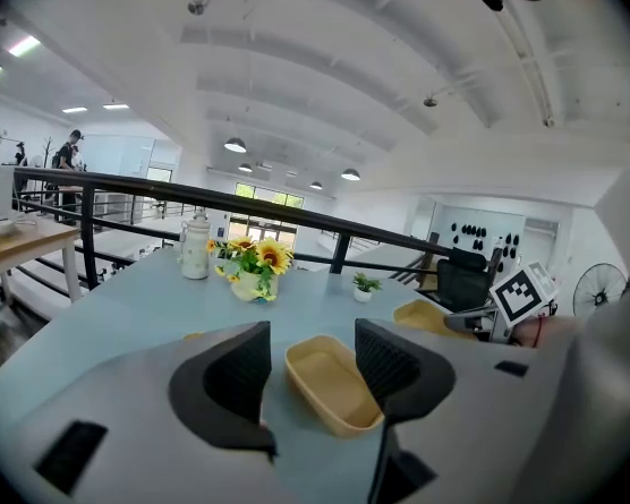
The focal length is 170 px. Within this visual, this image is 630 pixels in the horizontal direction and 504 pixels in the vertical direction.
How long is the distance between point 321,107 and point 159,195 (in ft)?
13.63

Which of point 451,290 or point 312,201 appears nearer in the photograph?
point 451,290

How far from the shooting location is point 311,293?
0.56m

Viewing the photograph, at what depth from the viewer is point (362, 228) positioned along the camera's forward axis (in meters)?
0.93

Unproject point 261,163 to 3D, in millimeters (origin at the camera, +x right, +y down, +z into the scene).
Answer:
(-1956, -3194, 5609)

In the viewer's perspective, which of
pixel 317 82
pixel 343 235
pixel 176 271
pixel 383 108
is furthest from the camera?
pixel 383 108

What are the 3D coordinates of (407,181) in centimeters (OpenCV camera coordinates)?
(242.0, -180.6, 396.4)

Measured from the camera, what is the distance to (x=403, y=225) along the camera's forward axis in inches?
167.61

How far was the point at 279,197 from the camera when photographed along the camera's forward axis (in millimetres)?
6294

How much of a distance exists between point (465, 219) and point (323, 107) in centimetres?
495.2

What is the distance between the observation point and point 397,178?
424.9 cm

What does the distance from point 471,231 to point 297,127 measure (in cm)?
573.1

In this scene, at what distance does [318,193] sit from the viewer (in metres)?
6.68

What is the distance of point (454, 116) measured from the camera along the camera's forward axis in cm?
231.3

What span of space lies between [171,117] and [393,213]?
19.796 feet

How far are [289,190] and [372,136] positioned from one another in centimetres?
358.1

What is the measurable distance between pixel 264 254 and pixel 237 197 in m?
0.42

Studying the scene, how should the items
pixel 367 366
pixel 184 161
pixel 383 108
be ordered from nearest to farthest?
pixel 367 366 → pixel 383 108 → pixel 184 161

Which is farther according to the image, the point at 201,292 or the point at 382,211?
the point at 382,211

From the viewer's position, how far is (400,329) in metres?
0.08

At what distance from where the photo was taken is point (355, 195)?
5939 millimetres

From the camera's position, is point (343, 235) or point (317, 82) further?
point (317, 82)

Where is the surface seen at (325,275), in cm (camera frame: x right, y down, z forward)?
(4.8, 10.8, 77.2)
